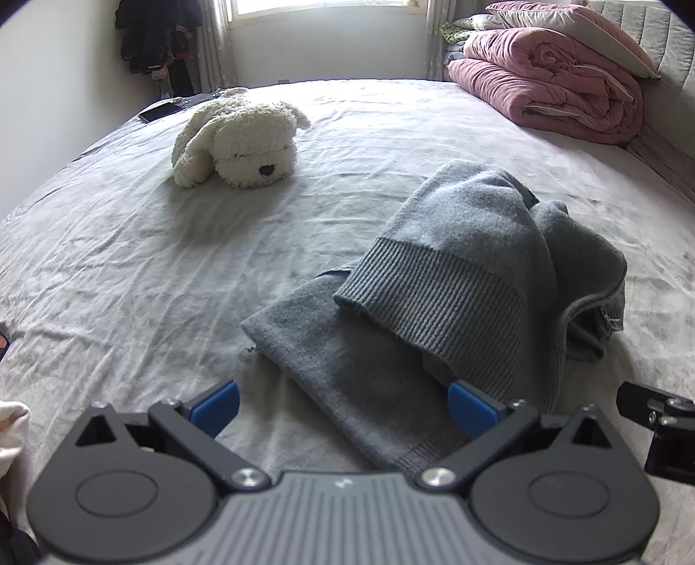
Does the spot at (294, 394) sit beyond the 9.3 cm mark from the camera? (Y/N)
Y
